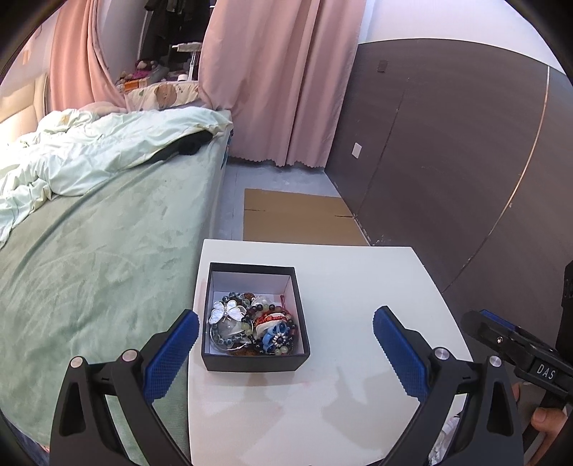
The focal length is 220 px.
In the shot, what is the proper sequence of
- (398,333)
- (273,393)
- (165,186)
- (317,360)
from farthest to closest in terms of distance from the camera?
1. (165,186)
2. (317,360)
3. (273,393)
4. (398,333)

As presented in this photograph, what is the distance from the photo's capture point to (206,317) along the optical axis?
0.21m

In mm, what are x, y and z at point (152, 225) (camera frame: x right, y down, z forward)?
(-259, -39, 369)

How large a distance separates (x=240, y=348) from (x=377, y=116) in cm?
134.9

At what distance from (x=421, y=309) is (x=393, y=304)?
0.06 m

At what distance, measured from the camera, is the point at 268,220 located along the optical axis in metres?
1.20

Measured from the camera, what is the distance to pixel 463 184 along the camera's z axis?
58.3 cm

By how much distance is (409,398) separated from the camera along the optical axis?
0.21 meters

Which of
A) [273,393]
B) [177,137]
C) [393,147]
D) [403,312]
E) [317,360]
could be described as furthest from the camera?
[393,147]

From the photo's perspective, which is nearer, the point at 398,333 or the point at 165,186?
the point at 398,333

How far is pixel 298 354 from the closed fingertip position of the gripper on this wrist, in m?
0.10

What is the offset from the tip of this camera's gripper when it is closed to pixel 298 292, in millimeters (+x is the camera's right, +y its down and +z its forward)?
(14, 20, 125)

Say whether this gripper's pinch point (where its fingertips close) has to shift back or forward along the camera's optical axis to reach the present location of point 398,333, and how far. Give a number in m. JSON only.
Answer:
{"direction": "back", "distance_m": 0.048}

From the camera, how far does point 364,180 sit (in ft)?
4.10

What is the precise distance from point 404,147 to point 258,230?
0.85m

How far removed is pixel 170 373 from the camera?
7.0cm

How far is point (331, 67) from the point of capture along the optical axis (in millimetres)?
1161

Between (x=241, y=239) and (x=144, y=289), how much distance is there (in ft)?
2.57

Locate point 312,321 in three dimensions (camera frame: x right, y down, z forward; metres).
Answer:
(0.035, 0.104, 0.292)

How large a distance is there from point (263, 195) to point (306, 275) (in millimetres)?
1101

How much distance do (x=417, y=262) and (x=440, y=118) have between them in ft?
2.29

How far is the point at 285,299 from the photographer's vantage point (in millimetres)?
293

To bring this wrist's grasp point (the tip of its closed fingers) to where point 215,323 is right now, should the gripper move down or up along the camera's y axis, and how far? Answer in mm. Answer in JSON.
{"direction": "down", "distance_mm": 54}

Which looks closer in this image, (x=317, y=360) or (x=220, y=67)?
(x=317, y=360)

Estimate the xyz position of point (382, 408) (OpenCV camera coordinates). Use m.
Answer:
(0.121, 0.205, 0.203)

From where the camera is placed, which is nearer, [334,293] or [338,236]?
[334,293]

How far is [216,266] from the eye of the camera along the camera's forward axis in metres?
0.26
